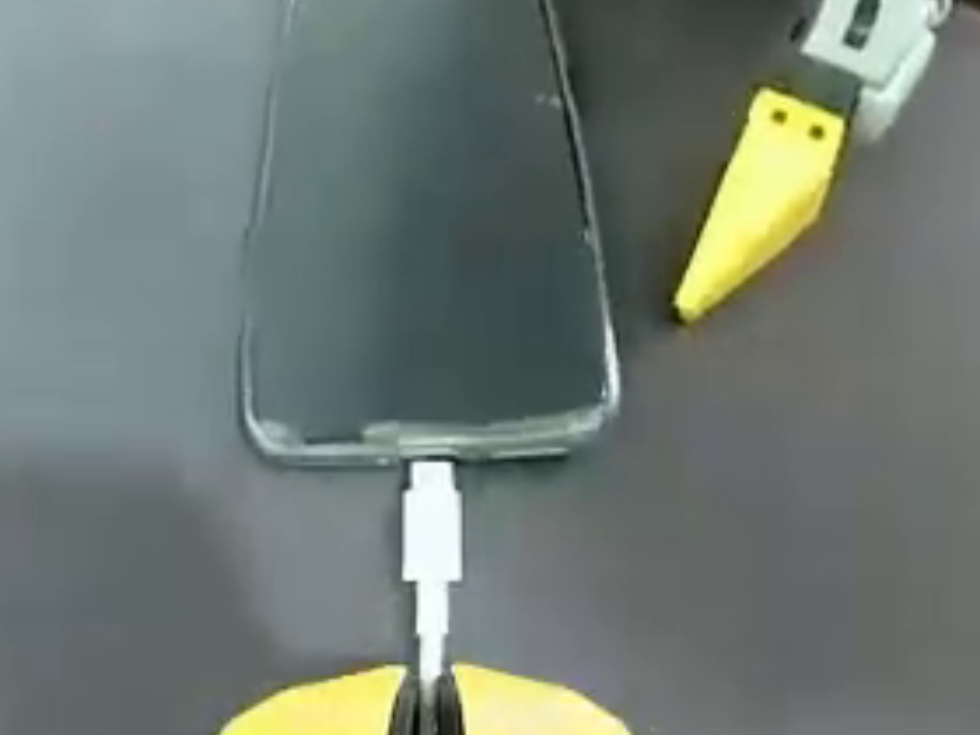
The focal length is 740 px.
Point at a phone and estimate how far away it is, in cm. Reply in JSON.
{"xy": [425, 295], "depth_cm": 16.2}
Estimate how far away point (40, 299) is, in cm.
17.2
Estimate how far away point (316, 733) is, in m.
0.085
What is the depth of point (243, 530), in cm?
14.3
